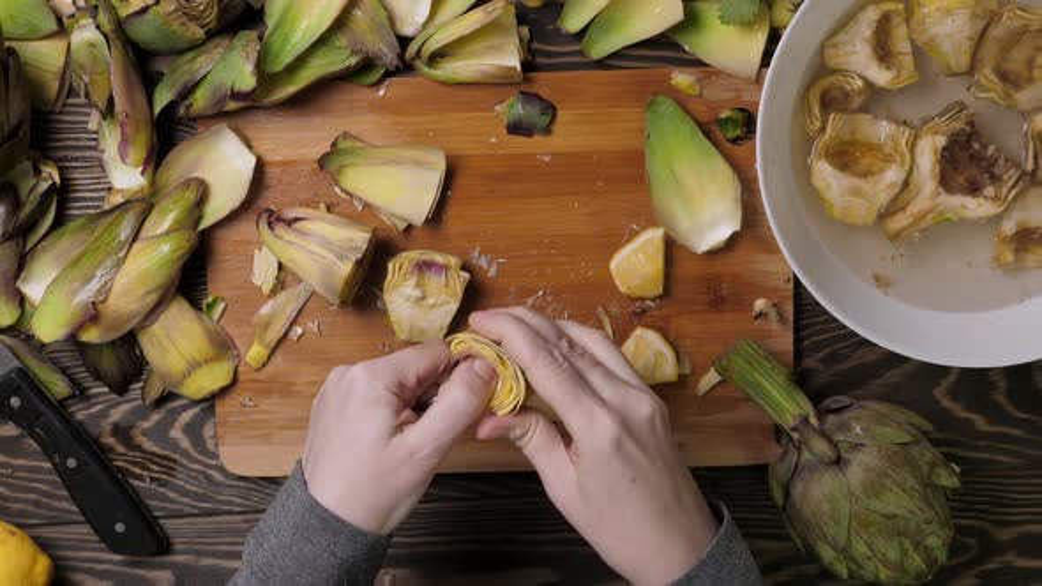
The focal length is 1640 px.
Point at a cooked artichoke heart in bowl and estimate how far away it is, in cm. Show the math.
Position in the image: (952, 177)
Edges: (890, 237), (988, 143)
Apparent size = sqrt((988 - 890)**2 + (237 - 143)**2) = 136 px
Physical size ~ 8.5 cm
Distance from the camera = focal length * physical size / apparent size = 1640 * 8.5 / 136 = 102.5 cm
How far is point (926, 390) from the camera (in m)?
1.10
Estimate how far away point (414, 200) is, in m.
1.08
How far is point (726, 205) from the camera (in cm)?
107.1
